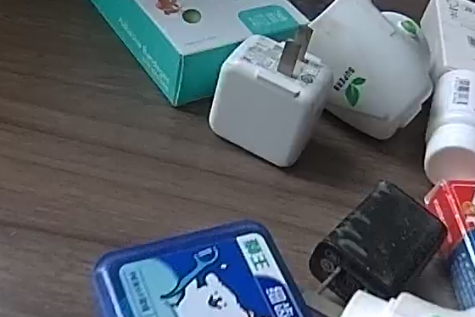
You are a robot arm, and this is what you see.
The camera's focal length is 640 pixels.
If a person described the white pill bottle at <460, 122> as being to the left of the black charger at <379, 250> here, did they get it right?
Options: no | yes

no

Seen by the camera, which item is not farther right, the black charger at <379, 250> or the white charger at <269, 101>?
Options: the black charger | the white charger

the white charger

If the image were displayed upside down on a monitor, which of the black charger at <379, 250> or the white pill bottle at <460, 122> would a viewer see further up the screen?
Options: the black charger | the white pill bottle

the black charger

